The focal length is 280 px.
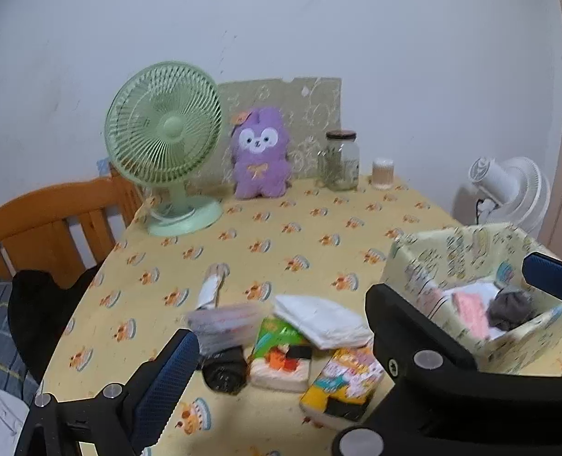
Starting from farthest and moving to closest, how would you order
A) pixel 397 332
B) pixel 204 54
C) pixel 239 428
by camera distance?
pixel 204 54 → pixel 239 428 → pixel 397 332

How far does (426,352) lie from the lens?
5.8cm

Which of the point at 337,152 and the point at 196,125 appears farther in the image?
the point at 337,152

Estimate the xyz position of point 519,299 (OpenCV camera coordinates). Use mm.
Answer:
(271, 76, 230)

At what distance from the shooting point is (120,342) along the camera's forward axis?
0.293 m

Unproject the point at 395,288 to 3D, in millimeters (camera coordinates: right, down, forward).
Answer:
(114, 60, 262)

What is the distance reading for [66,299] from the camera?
71.1cm

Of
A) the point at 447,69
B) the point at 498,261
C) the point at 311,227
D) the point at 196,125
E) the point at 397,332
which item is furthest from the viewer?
the point at 447,69

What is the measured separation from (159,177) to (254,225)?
20.0cm

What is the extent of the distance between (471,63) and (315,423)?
1.012 metres

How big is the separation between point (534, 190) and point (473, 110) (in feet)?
1.087

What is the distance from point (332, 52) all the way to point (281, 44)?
0.432ft

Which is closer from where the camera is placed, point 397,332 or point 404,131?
point 397,332

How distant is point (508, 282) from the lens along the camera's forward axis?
0.281 m

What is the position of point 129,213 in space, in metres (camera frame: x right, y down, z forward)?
(-0.424, -0.049, 0.712)

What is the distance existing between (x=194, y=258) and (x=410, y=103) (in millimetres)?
702

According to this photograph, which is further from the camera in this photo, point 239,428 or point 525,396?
point 239,428

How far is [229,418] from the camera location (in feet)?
0.682

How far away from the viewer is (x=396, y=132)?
0.738 meters

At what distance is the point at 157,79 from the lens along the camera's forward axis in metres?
0.376

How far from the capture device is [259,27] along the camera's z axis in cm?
57.6

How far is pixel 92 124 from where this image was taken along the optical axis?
24.17 inches

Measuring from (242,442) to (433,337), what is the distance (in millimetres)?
208
